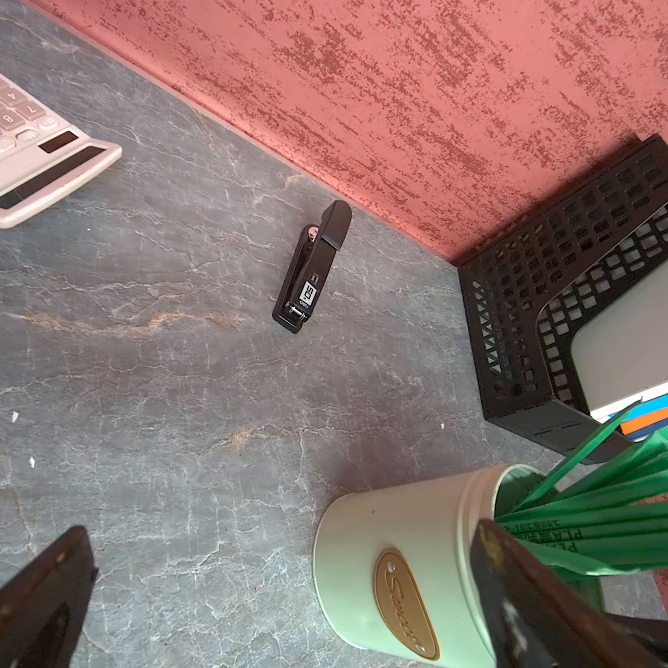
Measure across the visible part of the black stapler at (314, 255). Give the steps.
Actual span ≈ 14.6 cm
Opposite edges: (284, 325), (338, 200)
Span in the image = √((338 - 284)² + (325 - 200)²) = 136 px
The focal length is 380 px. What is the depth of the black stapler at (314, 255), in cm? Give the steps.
Depth = focal length × actual span / span in the image = 380 × 14.6 / 136 = 40.8 cm
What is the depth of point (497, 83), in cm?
44.0
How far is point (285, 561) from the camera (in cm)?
29.3
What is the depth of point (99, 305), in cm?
29.6
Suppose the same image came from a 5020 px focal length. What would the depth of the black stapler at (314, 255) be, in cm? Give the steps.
Depth = focal length × actual span / span in the image = 5020 × 14.6 / 136 = 538.9 cm
